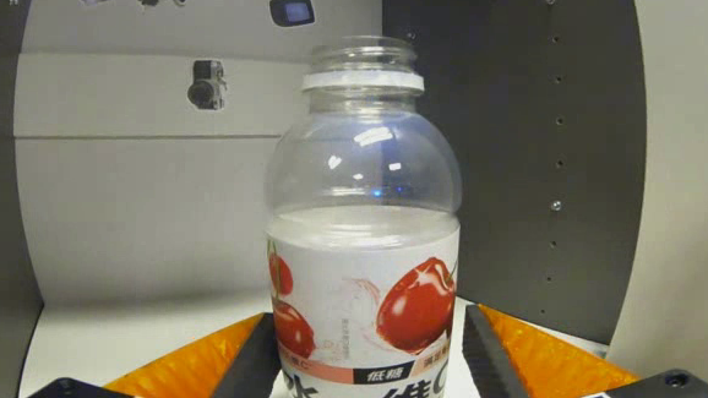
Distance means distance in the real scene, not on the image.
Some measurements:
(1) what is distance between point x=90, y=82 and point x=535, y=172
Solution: Roughly 348 mm.
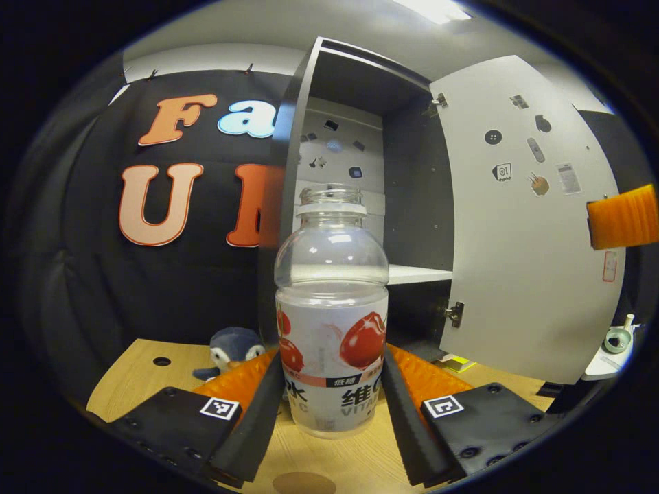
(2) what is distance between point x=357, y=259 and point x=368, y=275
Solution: Roughly 10 mm.
